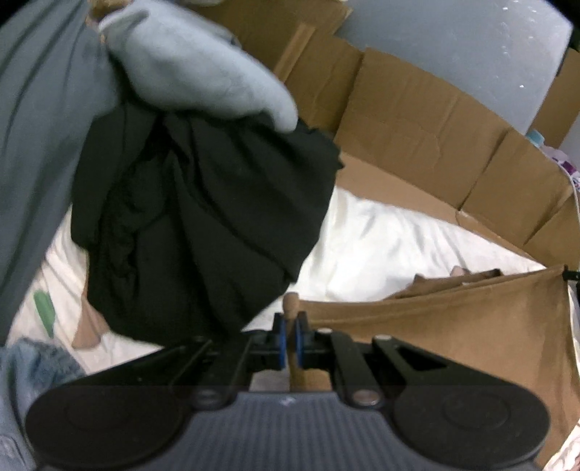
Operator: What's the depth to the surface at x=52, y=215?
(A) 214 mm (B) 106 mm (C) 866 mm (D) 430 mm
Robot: A
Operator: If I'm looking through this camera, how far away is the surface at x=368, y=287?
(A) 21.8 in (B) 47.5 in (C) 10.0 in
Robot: C
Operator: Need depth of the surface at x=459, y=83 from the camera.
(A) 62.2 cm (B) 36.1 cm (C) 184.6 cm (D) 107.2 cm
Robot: B
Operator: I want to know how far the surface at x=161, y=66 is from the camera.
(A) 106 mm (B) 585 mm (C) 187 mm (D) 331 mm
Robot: C
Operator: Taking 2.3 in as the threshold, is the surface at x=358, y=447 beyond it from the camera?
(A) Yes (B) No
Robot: B
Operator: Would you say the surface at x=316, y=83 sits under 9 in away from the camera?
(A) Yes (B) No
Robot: B
